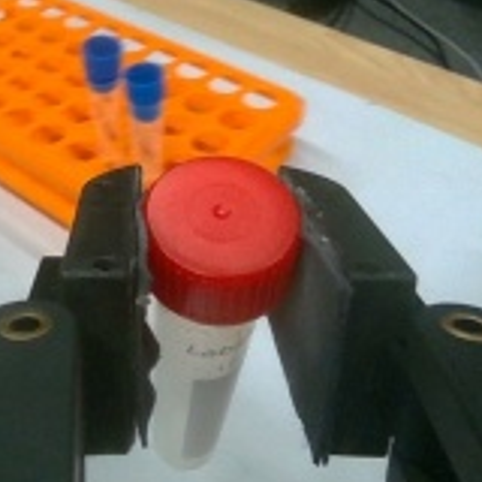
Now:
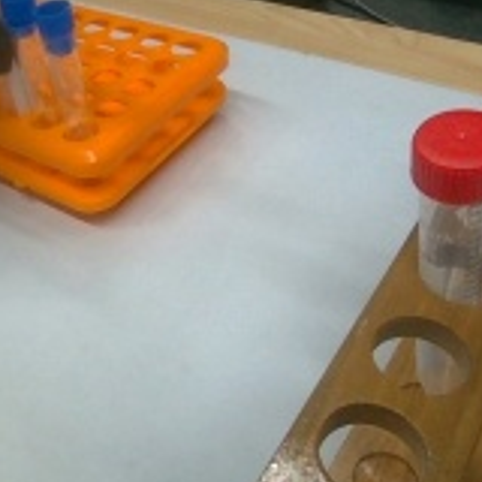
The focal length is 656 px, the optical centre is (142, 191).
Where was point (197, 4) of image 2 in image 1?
[253, 21]
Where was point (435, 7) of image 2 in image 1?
[466, 10]
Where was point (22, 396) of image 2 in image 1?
hidden
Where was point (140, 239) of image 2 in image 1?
hidden
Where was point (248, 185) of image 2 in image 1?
hidden
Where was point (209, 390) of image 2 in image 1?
out of view
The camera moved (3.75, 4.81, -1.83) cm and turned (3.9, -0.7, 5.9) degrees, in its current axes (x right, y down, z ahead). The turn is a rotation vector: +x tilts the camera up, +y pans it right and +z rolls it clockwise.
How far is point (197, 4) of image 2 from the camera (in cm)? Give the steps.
Match in image 1: (253, 21)
Lens distortion: small
Corrected for the turn = (253, 21) rotated by (-3.9, 0.7, -5.9) degrees = (244, 57)
Disparity in y = 57 - 4 = 53 px
Pixels from centre = 57 - 191 = -134 px
Depth = (focal length * move down - pixels from centre * move ahead) / disparity = (656 * 4.81 - (-134) * (-1.83)) / 53 = (3155.36 - 245.22) / 53 = 2910.14 / 53 = 54.9 cm
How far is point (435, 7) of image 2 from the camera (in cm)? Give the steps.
Match in image 1: (466, 10)
Lens distortion: small
Corrected for the turn = (466, 10) rotated by (-3.9, 0.7, -5.9) degrees = (452, 24)
Disparity in x = 452 - 435 = 17 px
Pixels from centre = 452 - 142 = 310 px
Depth = (focal length * move right - pixels from centre * move ahead) / disparity = (656 * 3.75 - 310 * (-1.83)) / 17 = (2460 - (-567.3)) / 17 = 3027.3 / 17 = 178.1 cm
